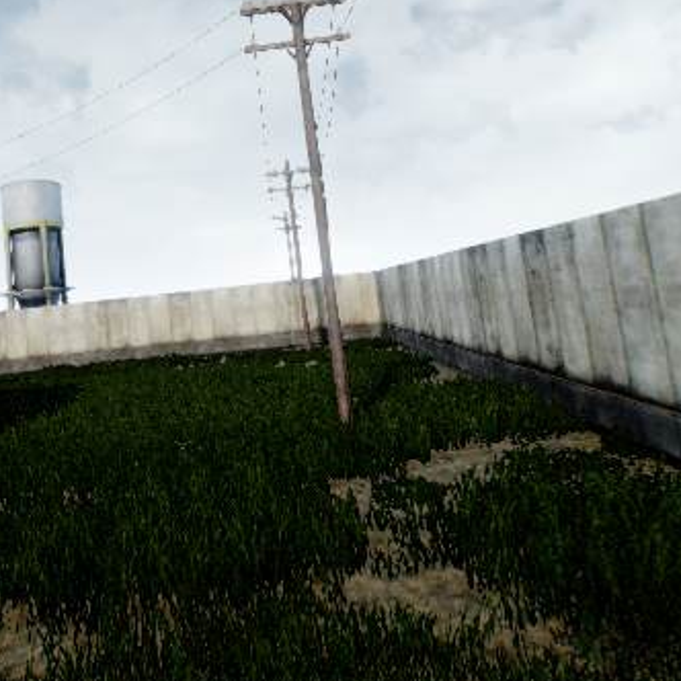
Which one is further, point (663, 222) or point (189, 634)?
point (663, 222)

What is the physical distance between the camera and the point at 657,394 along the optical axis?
10.9m

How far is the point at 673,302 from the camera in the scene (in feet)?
32.6

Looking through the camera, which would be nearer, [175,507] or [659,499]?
[659,499]

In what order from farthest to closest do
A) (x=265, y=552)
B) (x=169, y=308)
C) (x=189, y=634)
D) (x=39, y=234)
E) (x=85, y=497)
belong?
(x=39, y=234), (x=169, y=308), (x=85, y=497), (x=265, y=552), (x=189, y=634)

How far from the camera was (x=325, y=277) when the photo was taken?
13.9 m

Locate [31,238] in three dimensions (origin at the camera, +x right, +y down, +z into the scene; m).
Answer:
(-21.22, -6.80, 41.93)

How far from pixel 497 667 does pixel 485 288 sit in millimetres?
13390

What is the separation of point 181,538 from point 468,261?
13.4 m

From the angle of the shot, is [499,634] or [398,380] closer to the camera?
[499,634]

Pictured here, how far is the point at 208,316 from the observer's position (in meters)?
37.3

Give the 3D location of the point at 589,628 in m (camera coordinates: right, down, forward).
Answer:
(1.93, 2.25, 6.32)

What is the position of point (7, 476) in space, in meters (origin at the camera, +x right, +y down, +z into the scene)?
(-6.21, 2.54, 11.98)

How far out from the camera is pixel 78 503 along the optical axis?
10.2 metres

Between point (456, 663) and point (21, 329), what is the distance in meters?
36.2

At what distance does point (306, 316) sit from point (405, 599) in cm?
2738

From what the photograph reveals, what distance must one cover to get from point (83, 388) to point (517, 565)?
813 inches

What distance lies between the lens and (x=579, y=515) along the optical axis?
8013 millimetres

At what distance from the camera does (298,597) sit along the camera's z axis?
22.3ft

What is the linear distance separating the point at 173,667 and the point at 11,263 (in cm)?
4281

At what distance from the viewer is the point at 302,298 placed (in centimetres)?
3397

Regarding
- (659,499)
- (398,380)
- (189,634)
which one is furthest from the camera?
(398,380)

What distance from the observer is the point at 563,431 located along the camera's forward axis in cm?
1307
